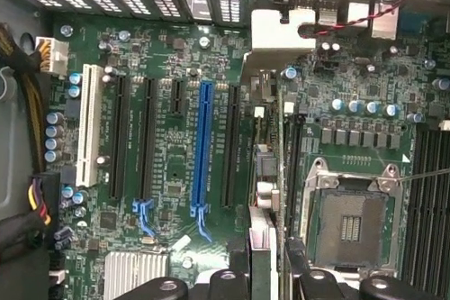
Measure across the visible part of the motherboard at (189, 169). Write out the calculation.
True size ≈ 27.5 cm
Endpoints: (49, 168), (414, 171)
Size in the image = √((414 − 49)² + (171 − 168)²) = 365 px
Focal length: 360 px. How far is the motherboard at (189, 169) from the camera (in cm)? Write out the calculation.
Depth = focal length × true size / size in the image = 360 × 27.5 / 365 = 27.1 cm
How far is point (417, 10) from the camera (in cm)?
24.9
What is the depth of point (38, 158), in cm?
25.4
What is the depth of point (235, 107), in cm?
25.6
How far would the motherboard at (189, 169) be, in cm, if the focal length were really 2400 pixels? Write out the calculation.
Depth = focal length × true size / size in the image = 2400 × 27.5 / 365 = 180.8 cm
